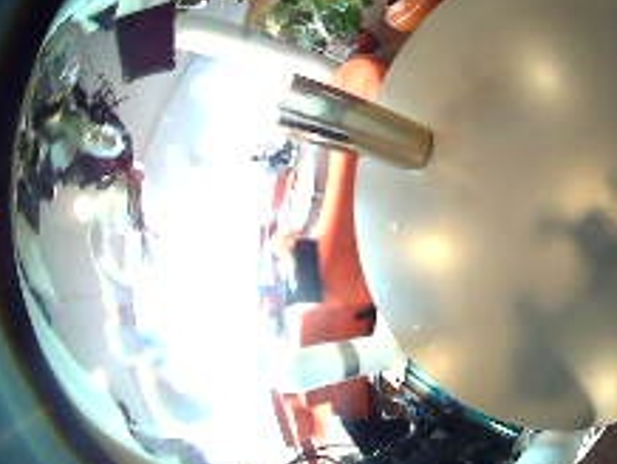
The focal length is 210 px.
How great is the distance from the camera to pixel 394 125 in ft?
1.010

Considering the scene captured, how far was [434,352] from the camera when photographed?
1.003ft

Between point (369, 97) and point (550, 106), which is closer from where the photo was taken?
point (550, 106)

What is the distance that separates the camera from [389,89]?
1.601 ft

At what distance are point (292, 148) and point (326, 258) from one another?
14.329 ft

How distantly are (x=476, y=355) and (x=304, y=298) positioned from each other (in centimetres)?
96.5

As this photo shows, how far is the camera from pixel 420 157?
332 mm

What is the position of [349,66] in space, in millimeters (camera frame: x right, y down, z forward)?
(303, -1760, 1850)

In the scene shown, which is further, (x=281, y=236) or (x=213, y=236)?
(x=213, y=236)

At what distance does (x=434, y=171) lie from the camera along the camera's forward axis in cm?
32.5

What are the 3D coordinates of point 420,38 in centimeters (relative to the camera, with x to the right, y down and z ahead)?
(24.9, -51.7, 36.0)

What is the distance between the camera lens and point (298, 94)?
0.890 feet

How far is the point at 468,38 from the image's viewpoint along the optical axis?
0.723 feet

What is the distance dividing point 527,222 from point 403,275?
0.865ft

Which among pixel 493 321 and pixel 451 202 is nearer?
pixel 493 321

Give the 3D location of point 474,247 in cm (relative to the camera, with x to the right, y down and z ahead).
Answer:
(23.2, 3.2, 24.4)

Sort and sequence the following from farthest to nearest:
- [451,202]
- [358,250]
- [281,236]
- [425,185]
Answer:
[281,236] → [358,250] → [425,185] → [451,202]

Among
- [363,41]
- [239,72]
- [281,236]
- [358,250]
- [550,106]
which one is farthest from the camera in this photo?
[239,72]

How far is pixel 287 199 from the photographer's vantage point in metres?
3.653

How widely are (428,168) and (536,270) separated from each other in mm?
263

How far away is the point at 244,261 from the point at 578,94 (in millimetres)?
5911

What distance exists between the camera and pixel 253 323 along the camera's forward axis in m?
5.103

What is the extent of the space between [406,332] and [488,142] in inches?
15.15
